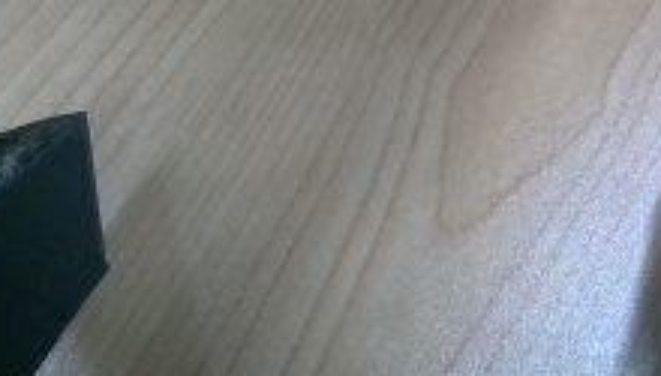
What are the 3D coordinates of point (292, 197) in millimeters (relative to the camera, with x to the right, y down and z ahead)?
(-6, 1, 102)

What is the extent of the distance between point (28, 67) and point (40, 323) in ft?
0.176

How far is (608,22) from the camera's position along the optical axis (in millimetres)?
111

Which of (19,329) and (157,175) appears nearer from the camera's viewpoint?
(19,329)

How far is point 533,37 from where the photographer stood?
4.35 inches

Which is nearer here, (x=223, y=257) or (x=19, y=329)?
(x=19, y=329)

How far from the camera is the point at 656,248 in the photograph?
0.098 metres

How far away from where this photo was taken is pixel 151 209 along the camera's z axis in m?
0.102

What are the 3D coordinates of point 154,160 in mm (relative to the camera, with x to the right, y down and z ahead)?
(-28, -4, 104)

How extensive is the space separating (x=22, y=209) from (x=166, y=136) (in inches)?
1.49

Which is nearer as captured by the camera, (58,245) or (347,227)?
(58,245)

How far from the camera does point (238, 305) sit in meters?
0.097

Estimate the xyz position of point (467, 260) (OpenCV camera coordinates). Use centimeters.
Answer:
(2.0, 1.1, 9.8)

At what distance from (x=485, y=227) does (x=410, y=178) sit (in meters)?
0.014

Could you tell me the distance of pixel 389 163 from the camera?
0.339ft

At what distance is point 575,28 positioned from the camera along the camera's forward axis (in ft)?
0.364

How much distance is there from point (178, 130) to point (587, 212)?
66mm

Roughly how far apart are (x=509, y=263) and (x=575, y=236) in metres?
0.011

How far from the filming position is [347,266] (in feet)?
0.322

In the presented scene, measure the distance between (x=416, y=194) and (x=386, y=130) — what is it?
1.2 cm

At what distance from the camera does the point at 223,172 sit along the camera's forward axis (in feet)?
0.339
